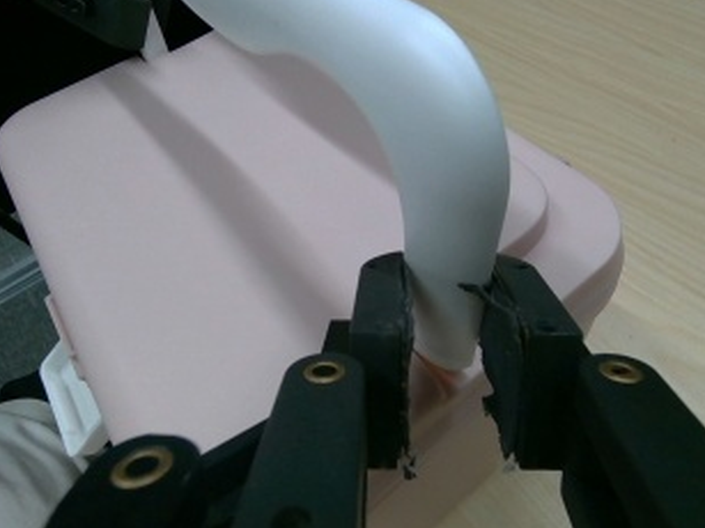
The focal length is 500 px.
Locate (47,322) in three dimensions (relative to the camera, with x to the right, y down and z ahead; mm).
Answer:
(-657, 127, 1140)

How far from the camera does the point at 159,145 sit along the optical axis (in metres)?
0.19

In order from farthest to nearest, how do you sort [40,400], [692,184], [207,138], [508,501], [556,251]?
[40,400]
[692,184]
[508,501]
[207,138]
[556,251]

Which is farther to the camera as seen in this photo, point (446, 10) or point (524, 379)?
point (446, 10)

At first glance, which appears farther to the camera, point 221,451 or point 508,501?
point 508,501

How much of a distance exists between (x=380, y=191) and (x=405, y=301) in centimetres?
7.9

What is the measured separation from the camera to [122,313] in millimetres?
149

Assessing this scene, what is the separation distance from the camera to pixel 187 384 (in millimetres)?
133

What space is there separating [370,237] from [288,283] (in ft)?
0.09

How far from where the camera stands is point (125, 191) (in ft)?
0.59

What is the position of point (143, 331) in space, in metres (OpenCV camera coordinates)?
(-0.058, 0.019, 0.145)

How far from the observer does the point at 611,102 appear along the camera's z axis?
1.237ft

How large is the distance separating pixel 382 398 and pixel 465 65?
0.05 meters

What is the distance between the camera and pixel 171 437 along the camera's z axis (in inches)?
2.57

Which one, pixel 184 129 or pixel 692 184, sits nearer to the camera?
pixel 184 129

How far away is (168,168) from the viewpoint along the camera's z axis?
182mm

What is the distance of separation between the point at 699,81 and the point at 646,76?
40 mm

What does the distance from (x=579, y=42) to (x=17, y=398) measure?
539 mm

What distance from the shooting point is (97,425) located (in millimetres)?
178

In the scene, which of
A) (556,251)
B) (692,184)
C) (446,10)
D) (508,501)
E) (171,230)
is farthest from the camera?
(446,10)

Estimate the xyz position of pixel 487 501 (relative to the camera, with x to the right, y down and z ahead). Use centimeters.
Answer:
(6.5, 11.4, 23.3)

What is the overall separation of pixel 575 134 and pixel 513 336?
0.34m

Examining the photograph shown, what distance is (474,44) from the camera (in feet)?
1.49
